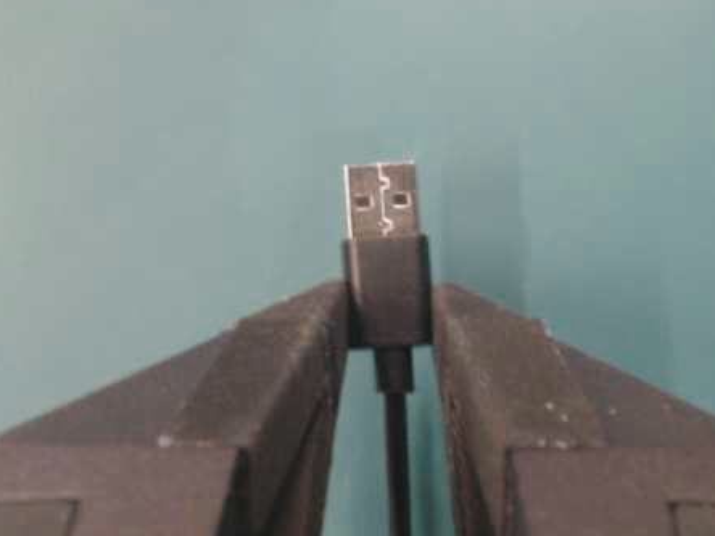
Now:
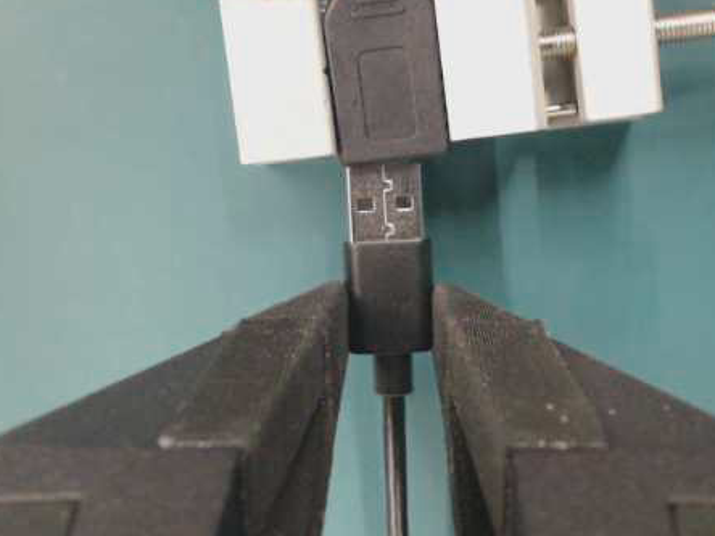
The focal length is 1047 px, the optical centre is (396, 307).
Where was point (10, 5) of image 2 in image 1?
out of view
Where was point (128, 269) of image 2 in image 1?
out of view
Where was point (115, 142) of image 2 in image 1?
out of view
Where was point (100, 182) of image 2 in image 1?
out of view
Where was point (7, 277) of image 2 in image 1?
out of view
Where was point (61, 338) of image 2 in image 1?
out of view
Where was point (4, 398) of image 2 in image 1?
out of view
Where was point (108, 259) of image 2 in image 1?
out of view
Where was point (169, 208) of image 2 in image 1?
out of view
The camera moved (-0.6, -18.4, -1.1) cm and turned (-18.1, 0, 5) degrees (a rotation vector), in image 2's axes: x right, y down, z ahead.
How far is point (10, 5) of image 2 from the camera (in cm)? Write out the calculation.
In image 1: out of view, so can't triangulate
Depth by eye ~ 19.4 cm
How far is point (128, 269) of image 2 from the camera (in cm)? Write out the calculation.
In image 1: out of view, so can't triangulate
Depth by eye ~ 19.6 cm
